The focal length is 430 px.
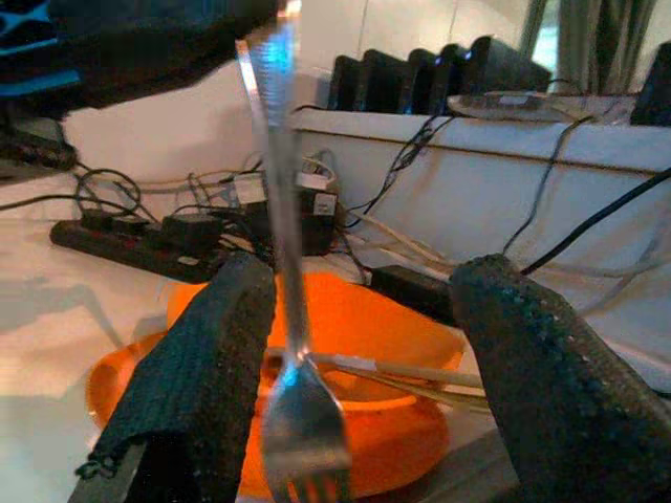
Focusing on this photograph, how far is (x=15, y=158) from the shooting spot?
0.407 feet

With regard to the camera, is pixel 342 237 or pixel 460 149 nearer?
pixel 460 149

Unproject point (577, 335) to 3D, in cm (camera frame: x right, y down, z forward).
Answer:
(3.9, 1.4, 6.7)

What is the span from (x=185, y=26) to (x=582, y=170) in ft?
1.36

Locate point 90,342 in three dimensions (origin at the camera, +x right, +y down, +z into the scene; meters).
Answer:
(-0.188, 0.073, 0.321)

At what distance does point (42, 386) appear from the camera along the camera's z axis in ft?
0.85

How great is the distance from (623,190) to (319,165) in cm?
46.3

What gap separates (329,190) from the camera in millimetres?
679

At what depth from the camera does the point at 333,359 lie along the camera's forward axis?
28.2 centimetres

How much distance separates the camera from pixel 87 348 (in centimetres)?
31.2

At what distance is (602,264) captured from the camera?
39.7 centimetres

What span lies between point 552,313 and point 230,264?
6.7 centimetres

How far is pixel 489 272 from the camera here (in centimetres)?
9.0

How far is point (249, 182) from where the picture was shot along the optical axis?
2.159 ft

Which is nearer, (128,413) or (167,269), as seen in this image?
(128,413)

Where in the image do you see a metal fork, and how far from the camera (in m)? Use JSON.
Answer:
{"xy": [300, 398], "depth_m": 0.126}

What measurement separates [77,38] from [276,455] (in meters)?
0.12

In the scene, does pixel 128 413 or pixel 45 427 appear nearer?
pixel 128 413
